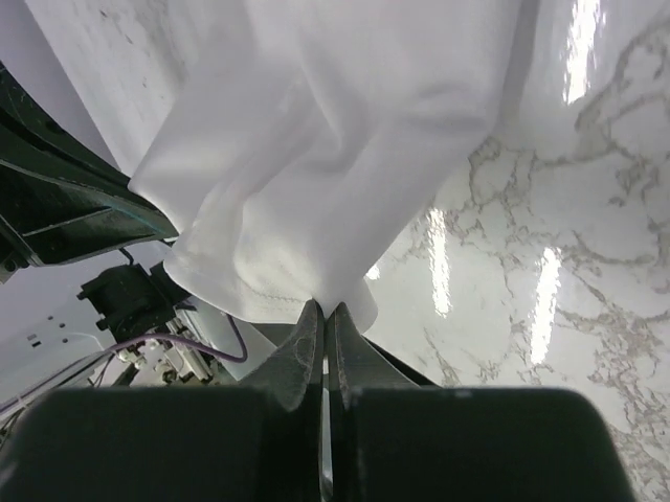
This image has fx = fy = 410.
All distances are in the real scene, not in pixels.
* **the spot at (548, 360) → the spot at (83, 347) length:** 48.5cm
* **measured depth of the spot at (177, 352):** 145.6cm
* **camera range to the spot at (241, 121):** 20.0cm
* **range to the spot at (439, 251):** 19.7cm
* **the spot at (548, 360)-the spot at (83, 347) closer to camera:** the spot at (548, 360)
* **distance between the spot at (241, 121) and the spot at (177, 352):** 142.1cm
